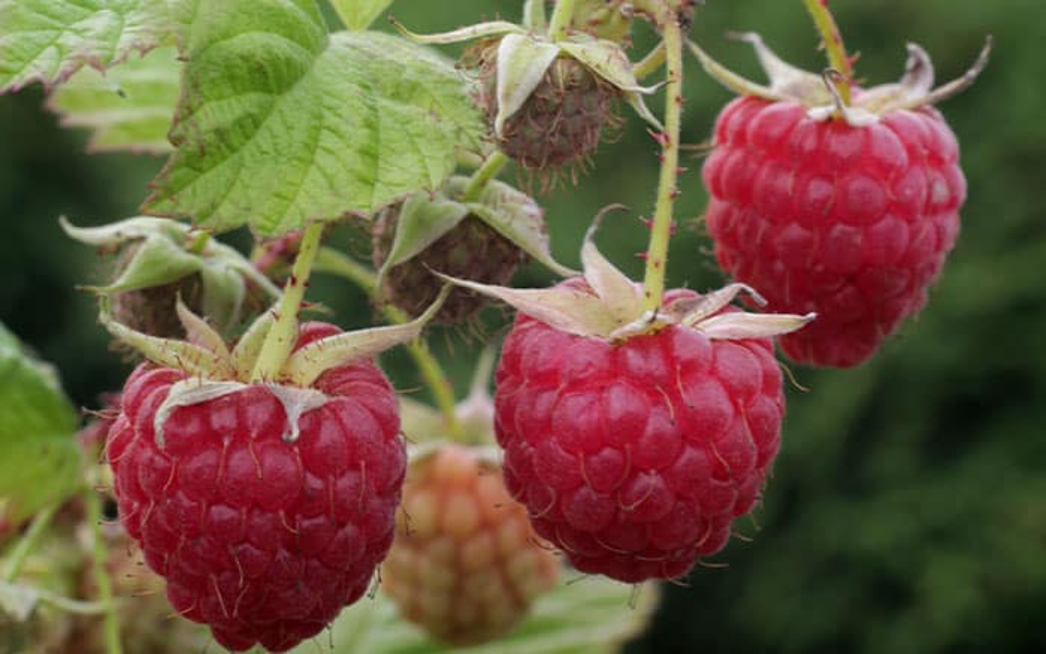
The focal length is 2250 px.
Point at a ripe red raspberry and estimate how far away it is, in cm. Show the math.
Location: (635, 441)
Edges: (498, 432), (776, 453)
Apparent size = sqrt((776 - 498)^2 + (453 - 432)^2) = 279 px
True size ≈ 1.8 cm
Distance from the camera = focal length * true size / apparent size = 2250 * 1.8 / 279 = 14.5 cm
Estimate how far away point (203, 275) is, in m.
0.165
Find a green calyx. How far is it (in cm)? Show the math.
Location: (626, 306)
Edges: (447, 279), (809, 321)
Apparent size = sqrt((809 - 447)^2 + (321 - 279)^2) = 364 px
True size ≈ 2.4 cm
Distance from the camera = focal length * true size / apparent size = 2250 * 2.4 / 364 = 14.8 cm
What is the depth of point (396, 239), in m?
0.157
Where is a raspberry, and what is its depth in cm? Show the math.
Location: (260, 499)
Edges: (120, 505), (398, 490)
Apparent size = sqrt((398 - 120)^2 + (505 - 490)^2) = 278 px
True size ≈ 1.8 cm
Distance from the camera = focal length * true size / apparent size = 2250 * 1.8 / 278 = 14.6 cm
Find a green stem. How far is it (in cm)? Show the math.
Location: (667, 162)
Edges: (655, 311), (673, 12)
Apparent size = sqrt((673 - 655)^2 + (311 - 12)^2) = 300 px
True size ≈ 1.9 cm
Distance from the camera = focal length * true size / apparent size = 2250 * 1.9 / 300 = 14.2 cm
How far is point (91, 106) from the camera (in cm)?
20.8
